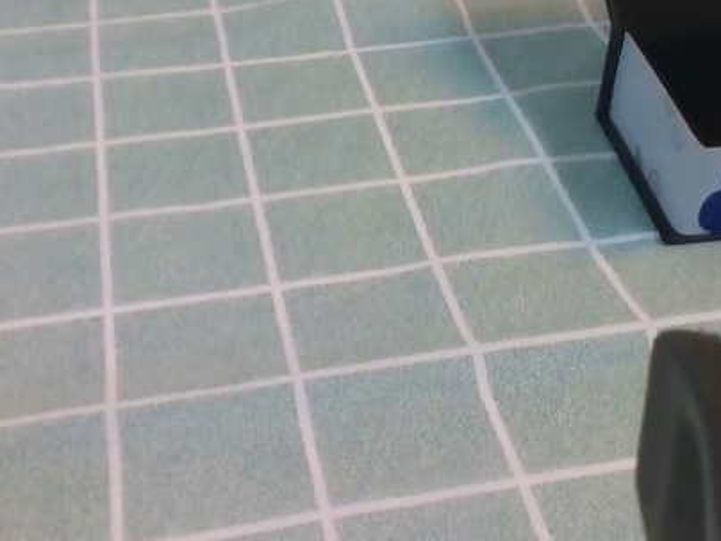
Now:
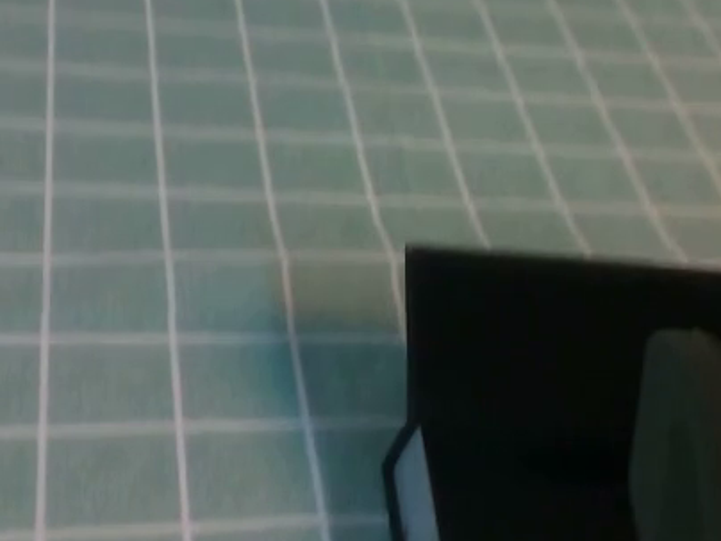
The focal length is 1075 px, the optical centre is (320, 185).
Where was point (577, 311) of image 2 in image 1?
out of view
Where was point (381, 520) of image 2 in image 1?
[606, 155]
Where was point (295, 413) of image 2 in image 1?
[492, 89]
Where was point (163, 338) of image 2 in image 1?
[342, 51]
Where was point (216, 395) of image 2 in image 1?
[407, 85]
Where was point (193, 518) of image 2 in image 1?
[408, 173]
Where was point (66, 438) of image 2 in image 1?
[266, 129]
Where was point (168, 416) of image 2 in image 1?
[363, 105]
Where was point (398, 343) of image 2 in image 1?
[586, 26]
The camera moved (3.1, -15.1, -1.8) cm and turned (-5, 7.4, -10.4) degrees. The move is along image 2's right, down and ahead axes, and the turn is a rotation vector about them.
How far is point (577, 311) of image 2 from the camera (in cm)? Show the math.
Same point in image 1: out of view, so can't triangulate
Depth ≈ 40.7 cm
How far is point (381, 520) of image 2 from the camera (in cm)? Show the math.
Same point in image 1: (606, 155)
Lens distortion: small
Corrected for the turn = (606, 155) rotated by (5, -7.4, 10.4) degrees = (472, 102)
Shift in y = 102 − 520 = -418 px
Pixels from centre = 102 − 185 = -83 px
Depth = (focal length × move down − pixels from centre × move ahead) ÷ shift = (1075 × (-15.1) − (-83) × (-1.8)) ÷ (-418) = (-16232.5 − 149.4) ÷ (-418) = -16381.9 ÷ (-418) = 39.2 cm
